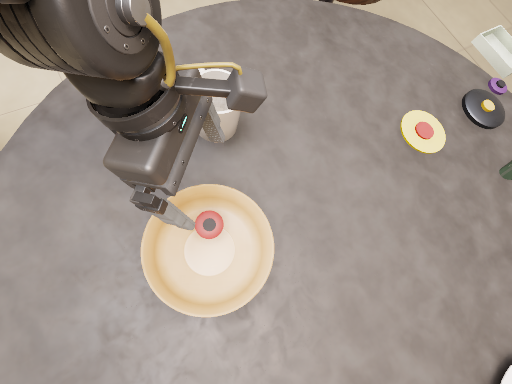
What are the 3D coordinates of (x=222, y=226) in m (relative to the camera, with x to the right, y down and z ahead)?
(-0.052, 0.053, 0.434)

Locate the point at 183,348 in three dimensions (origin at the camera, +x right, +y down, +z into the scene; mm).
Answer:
(-100, 216, 390)

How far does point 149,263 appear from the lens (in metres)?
0.38

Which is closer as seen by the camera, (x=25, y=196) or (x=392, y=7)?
(x=25, y=196)

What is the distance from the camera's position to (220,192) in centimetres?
42.5

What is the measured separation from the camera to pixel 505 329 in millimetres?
479

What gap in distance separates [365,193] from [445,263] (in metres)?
0.18

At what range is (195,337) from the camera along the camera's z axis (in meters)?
0.40

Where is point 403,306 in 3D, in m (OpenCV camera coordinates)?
(0.241, 0.187, 0.462)

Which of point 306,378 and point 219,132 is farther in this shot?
point 306,378

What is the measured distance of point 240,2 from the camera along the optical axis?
620 mm

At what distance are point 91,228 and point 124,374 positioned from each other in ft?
0.67

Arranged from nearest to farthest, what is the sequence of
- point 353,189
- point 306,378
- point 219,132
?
point 219,132 → point 306,378 → point 353,189

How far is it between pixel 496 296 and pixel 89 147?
739 mm

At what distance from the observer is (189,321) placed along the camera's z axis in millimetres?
402

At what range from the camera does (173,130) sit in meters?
0.23

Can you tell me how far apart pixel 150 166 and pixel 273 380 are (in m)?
0.35

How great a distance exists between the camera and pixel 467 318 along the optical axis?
0.47 meters

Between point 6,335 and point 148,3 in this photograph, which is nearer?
point 148,3

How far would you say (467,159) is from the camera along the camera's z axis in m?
0.58

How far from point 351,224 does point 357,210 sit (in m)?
0.03

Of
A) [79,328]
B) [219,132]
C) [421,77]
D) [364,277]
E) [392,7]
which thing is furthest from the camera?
[392,7]

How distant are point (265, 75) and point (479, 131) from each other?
1.580 ft
